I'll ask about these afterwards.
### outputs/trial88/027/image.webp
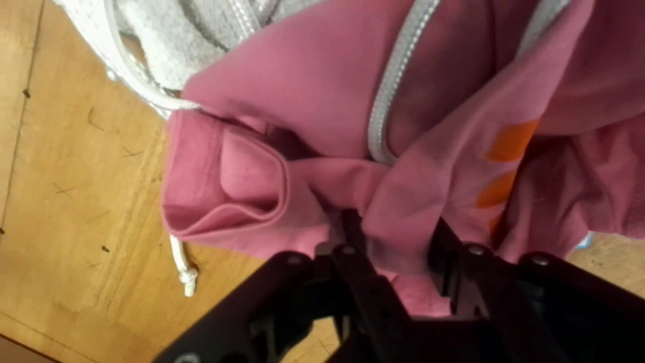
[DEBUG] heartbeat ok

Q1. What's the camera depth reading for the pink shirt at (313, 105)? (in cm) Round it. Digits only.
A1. 12

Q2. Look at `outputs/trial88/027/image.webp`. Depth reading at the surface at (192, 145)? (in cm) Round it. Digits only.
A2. 14

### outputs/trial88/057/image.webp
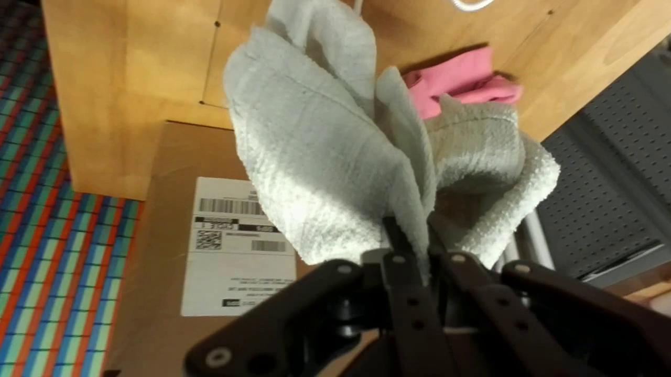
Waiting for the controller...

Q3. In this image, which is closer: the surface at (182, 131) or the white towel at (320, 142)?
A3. white towel at (320, 142)

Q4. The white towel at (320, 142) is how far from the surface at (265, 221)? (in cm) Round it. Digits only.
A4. 26

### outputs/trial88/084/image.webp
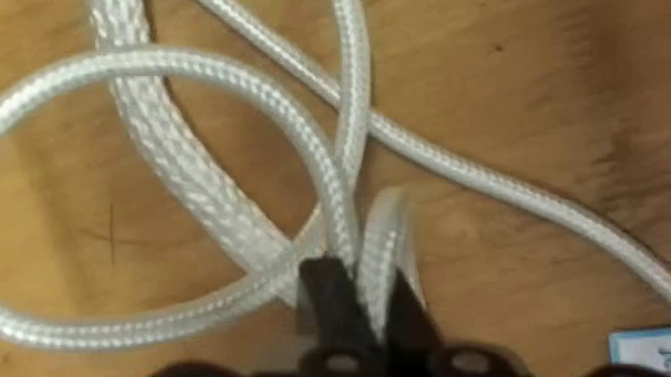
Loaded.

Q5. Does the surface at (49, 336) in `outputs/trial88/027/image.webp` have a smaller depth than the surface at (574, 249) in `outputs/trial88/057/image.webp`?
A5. Yes

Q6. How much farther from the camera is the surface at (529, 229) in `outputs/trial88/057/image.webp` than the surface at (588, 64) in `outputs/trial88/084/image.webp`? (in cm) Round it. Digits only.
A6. 90

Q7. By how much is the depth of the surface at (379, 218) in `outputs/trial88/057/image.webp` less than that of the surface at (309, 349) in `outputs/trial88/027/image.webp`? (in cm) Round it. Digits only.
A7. 12

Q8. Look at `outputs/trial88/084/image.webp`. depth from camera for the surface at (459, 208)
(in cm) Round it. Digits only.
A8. 24

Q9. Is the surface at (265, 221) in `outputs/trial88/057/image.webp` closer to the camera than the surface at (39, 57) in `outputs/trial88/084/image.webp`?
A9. No

